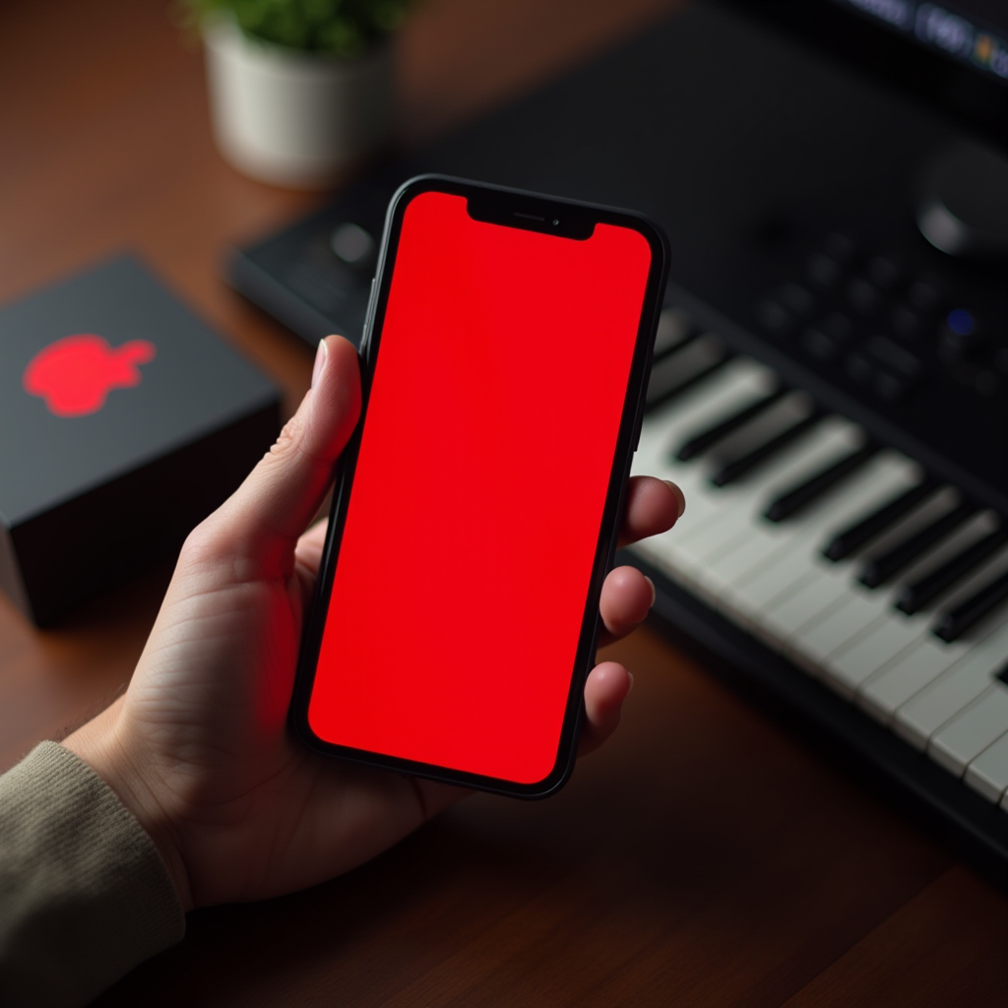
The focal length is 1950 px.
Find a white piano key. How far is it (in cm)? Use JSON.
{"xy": [910, 674], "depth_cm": 57.5}
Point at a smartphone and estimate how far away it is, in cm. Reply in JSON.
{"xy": [483, 488], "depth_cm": 54.3}
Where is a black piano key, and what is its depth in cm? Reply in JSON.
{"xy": [876, 521], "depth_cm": 61.5}
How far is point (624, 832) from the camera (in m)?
0.558
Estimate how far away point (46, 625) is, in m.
0.597
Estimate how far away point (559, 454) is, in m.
0.543
